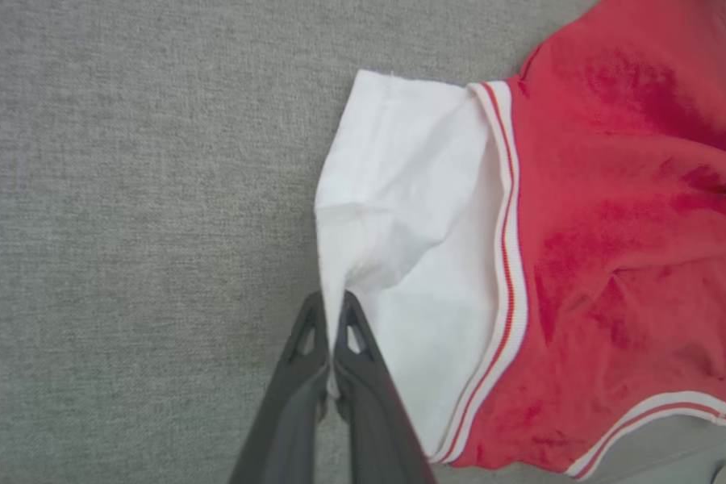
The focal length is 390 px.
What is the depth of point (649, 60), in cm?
18.4
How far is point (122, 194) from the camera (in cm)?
12.6
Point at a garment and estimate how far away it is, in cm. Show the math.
Location: (573, 210)
Edges: (526, 61), (634, 429)
Size in the image = sqrt((634 - 526)^2 + (429 - 61)^2) = 384 px
Real size: about 19.1 cm
Distance = focal length * real size / size in the image = 390 * 19.1 / 384 = 19.4 cm
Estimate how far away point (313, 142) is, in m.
0.147
